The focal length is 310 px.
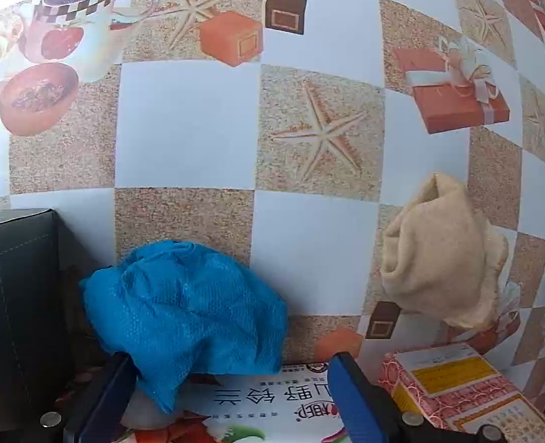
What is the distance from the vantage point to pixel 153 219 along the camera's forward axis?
13.6cm

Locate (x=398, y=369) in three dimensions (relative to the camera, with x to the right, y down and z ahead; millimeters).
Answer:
(78, 83, 156)

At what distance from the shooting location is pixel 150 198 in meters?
0.134

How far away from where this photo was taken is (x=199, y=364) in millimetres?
103

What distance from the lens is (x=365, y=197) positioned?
153mm

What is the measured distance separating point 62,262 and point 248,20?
0.155m

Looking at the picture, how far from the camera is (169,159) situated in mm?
133

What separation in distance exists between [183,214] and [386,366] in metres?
0.151

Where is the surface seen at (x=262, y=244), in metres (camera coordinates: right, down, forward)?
(-0.005, 0.011, 0.147)

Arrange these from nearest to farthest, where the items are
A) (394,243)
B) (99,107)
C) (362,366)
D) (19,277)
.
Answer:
(19,277) → (99,107) → (394,243) → (362,366)

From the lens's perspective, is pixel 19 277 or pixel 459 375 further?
pixel 459 375

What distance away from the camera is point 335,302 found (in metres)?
0.159

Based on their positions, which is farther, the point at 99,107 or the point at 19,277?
the point at 99,107

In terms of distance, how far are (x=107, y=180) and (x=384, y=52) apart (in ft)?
0.519

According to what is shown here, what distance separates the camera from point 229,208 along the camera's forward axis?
142 millimetres

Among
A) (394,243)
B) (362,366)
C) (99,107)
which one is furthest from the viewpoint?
(362,366)

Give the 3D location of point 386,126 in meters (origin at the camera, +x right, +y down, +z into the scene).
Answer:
(0.060, -0.051, 0.149)

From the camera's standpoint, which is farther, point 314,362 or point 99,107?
point 314,362

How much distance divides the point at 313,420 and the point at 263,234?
0.089 metres

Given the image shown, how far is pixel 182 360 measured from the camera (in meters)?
0.094

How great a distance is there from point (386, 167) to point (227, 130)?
0.082m

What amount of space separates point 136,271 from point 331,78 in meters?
0.127

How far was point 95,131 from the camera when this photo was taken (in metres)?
0.124
